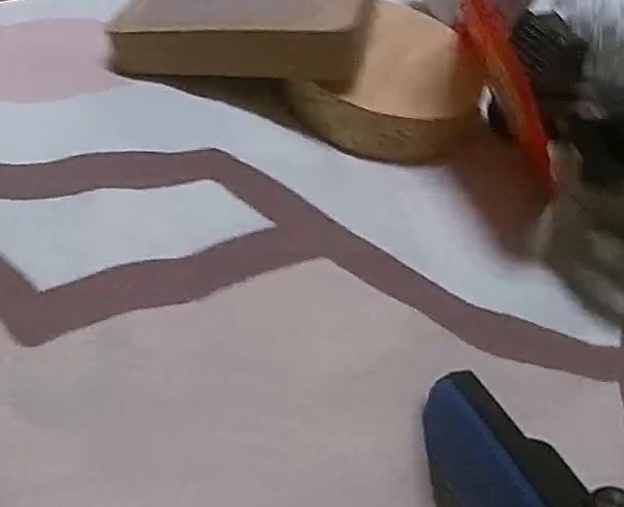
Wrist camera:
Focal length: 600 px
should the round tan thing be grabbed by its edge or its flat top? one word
edge
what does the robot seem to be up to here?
moving or sorting objects on patterned fabric
Which has more distance from the camera: the point at (x=210, y=433) or the point at (x=315, y=91)?
The point at (x=315, y=91).
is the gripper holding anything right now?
nothing that can be seen
Find the depth of the wooden blocks seen at (x=250, y=16).
14.9 cm.
Can you see whether the patterned bedspread seen at (x=182, y=418) or the point at (x=263, y=150) is farther from the camera?
The point at (x=263, y=150).
Looking at this photo, what's the depth of the point at (x=208, y=198)?
14.0 cm.
